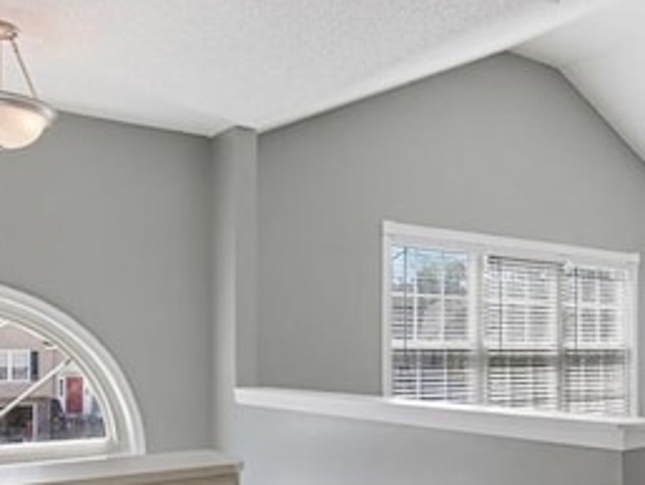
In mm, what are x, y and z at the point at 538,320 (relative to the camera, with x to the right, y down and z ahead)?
(1816, 650, 6231)

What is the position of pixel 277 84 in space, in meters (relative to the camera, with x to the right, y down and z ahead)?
(-0.19, -0.74, 3.95)

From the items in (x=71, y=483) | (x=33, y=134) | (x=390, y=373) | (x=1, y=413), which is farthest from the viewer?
(x=390, y=373)

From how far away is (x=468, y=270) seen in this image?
231 inches

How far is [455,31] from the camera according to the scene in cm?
326

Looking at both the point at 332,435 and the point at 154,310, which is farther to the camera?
the point at 154,310

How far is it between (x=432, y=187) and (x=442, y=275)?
65cm

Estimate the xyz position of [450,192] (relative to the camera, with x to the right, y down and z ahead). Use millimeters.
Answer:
(982, -363, 5807)

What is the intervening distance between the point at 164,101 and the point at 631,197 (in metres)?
4.52

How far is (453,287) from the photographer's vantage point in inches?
228

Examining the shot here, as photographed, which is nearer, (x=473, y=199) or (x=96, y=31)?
(x=96, y=31)

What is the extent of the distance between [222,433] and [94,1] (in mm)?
2464

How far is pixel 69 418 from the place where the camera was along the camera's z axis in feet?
14.7

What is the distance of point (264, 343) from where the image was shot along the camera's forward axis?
479 centimetres

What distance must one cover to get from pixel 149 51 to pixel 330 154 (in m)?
1.83

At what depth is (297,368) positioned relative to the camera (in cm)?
487

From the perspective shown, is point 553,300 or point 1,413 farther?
point 553,300

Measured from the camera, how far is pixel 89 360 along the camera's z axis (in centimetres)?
447

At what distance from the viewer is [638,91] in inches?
252

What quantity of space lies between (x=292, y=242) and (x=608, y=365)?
3.41 meters

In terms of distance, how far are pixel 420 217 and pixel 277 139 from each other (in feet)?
4.00

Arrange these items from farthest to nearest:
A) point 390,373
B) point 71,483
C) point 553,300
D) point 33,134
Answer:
point 553,300, point 390,373, point 33,134, point 71,483

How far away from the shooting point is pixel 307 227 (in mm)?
5085
